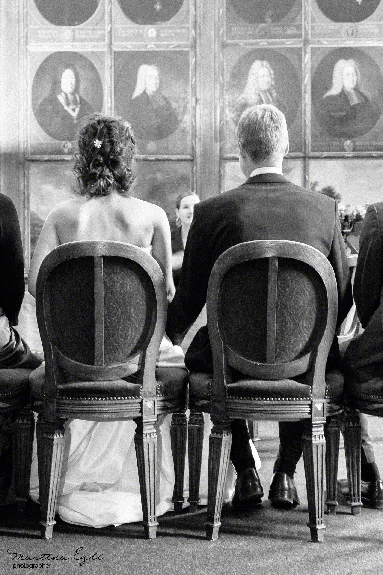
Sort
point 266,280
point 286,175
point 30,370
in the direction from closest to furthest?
point 266,280
point 30,370
point 286,175

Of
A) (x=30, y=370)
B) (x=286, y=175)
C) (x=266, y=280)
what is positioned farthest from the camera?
(x=286, y=175)

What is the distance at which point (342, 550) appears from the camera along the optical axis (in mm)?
2295

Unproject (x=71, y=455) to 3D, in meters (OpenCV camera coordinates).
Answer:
(-0.52, 0.72, 2.86)

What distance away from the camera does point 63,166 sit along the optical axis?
745 centimetres

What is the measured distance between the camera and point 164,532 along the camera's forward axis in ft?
8.13

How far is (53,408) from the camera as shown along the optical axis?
2.40m

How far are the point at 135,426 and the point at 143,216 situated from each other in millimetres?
915

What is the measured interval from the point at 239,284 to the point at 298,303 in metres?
0.22

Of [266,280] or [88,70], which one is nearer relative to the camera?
[266,280]

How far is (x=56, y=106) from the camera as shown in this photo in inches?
292

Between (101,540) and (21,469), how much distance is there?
51cm

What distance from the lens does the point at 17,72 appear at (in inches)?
292

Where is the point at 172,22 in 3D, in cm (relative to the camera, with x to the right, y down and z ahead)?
(-21, -291, 733)

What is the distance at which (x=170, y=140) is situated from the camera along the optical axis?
7.35 m

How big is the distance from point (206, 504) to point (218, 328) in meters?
0.80

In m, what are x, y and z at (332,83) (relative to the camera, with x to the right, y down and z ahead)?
(1.52, -2.20, 7.20)

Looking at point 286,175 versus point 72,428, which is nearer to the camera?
point 72,428

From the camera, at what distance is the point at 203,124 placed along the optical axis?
24.1 feet

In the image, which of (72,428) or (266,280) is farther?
(72,428)

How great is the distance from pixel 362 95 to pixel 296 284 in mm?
5494

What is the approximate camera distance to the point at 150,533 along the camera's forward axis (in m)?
2.41

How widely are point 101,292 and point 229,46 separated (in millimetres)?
5694
